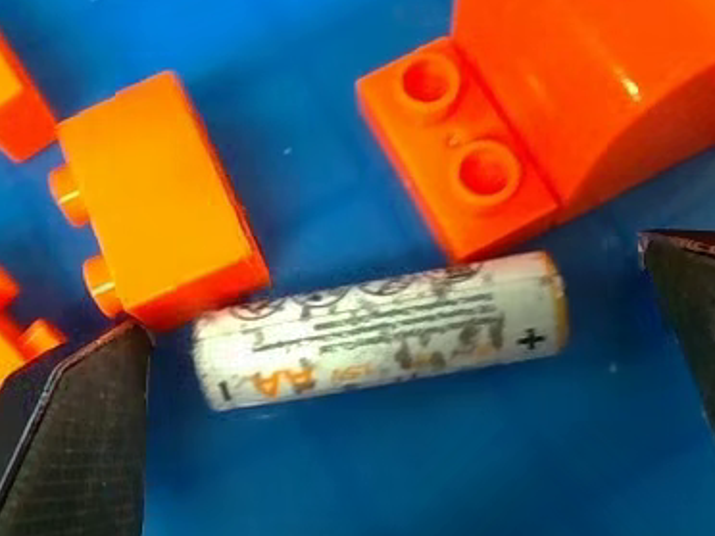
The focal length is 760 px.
I want to know how far the surface at (554, 488) is from the surface at (181, 389).
52 mm.
does the surface at (200, 527) exceed 42 mm in distance from the camera
Yes.
I'd like to know the distance between the surface at (346, 285) and the surface at (594, 442).
38 mm.
Work out how far the surface at (31, 312) is from the camera's viewpoint.
112 mm.
At what distance from the camera does the surface at (346, 285) appear?
101 mm.
What's the camera depth reading for the surface at (558, 177)?
99 mm.
Give me the depth of the surface at (594, 442).
101 mm.
